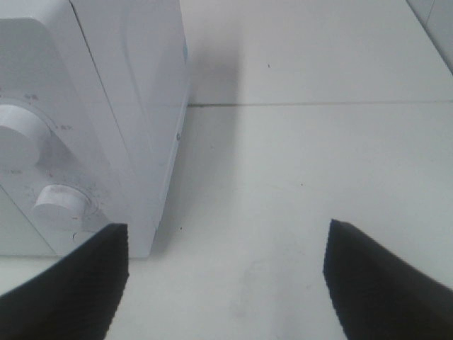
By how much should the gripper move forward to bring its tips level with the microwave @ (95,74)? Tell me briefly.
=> 13.1 cm forward.
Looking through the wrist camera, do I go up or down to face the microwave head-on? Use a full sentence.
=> It has to go up to point at the microwave.
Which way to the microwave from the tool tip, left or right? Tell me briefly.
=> Left, judging by the image.
